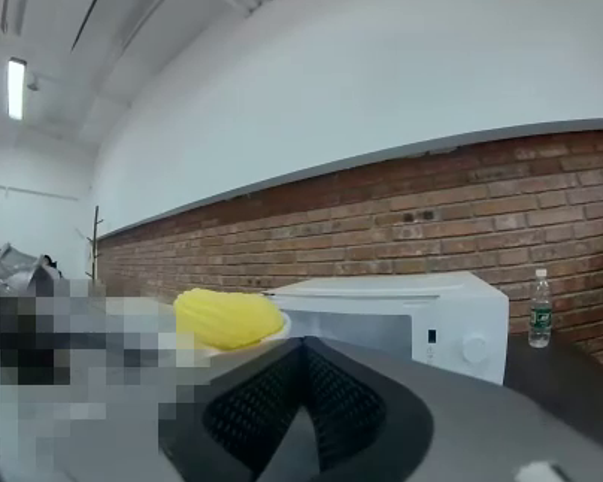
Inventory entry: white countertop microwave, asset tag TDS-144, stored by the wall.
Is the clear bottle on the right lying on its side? No, it is upright
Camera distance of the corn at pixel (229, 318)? 21.0cm
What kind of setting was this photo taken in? Indoors, in a room with a partly brick wall
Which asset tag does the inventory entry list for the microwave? The microwave's asset tag is TDS-144.
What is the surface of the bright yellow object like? It has a bumpy, ridged surface.
